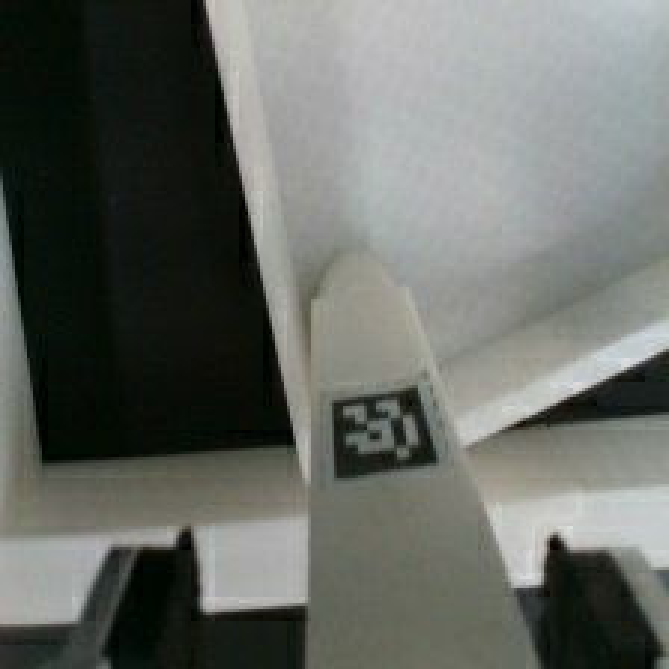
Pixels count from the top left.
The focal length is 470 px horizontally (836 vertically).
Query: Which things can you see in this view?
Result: I can see a pale bar with a rounded end, a black-and-white square marker, white beams, a light grey panel, dark openings and two dark gripper fingers.
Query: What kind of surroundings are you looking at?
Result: I'm looking at a pale, off-white structure with beams or panels and dark openings between them.
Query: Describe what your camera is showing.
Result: A pale bar with a rounded tip and a square black-and-white marker reaches up the middle of the view, in front of white framing, a light grey surface and dark gaps, with blurry dark fingers at the bottom corners.
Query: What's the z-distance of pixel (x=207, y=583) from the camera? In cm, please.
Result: 17
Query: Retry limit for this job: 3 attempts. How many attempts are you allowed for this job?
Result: I'm allowed 3 attempts.
